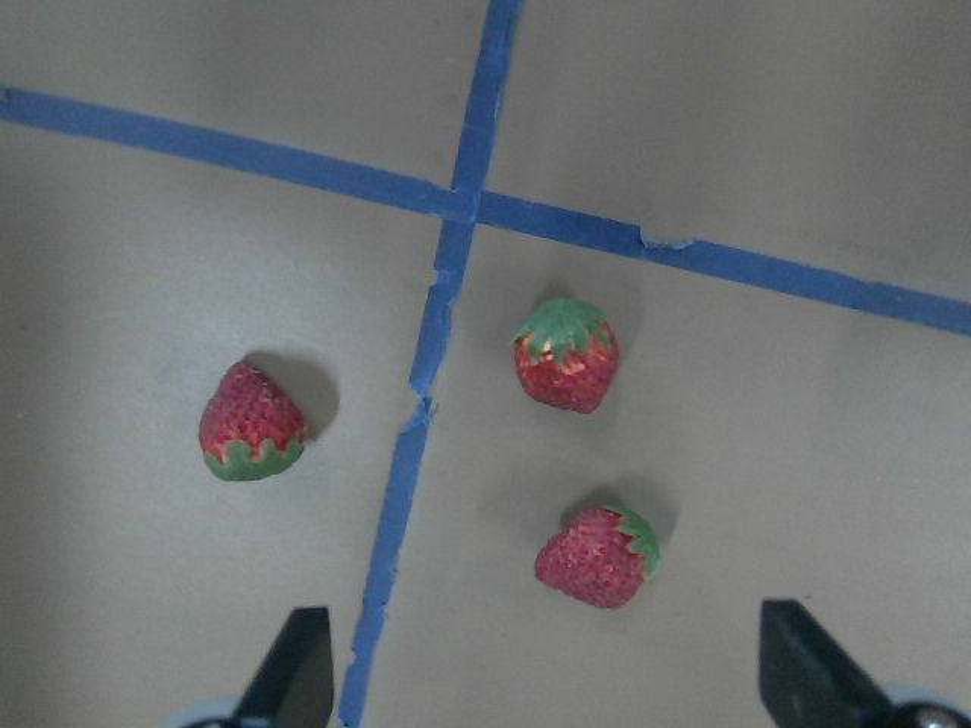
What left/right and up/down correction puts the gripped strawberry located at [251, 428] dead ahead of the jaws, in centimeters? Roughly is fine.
For the TCP to aim directly at the gripped strawberry located at [251, 428], the required in-plane correction is 8 cm to the left and 3 cm up.
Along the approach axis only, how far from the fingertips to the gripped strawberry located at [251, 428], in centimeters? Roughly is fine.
The axial distance from the jaws to the gripped strawberry located at [251, 428] is 5 cm.
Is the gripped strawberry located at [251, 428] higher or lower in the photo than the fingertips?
The gripped strawberry located at [251, 428] is higher in the photo.
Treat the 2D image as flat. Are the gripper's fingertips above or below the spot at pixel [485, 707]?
The gripper's fingertips appear above the spot at pixel [485, 707] in the 2D image.
